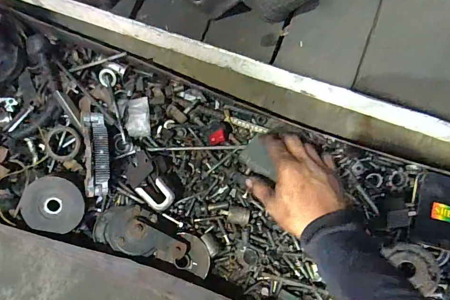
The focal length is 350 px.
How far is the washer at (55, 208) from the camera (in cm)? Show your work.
Endpoints: (17, 205), (85, 205)
Real span ≈ 9.2 cm
Span in pixels = 85 − 17 = 68 px
Distance from the camera = focal length × real span ÷ span in pixels = 350 × 9.2 ÷ 68 = 47.4 cm
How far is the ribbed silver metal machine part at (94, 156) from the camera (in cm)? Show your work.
Endpoints: (95, 112), (98, 199)
Real span ≈ 11.9 cm
Span in pixels = √((98 − 95)² + (199 − 112)²) = 87 px
Distance from the camera = focal length × real span ÷ span in pixels = 350 × 11.9 ÷ 87 = 47.9 cm
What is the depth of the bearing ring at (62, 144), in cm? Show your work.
Endpoints: (43, 143), (82, 143)
Real span ≈ 5.4 cm
Span in pixels = 82 − 43 = 39 px
Distance from the camera = focal length × real span ÷ span in pixels = 350 × 5.4 ÷ 39 = 48.5 cm
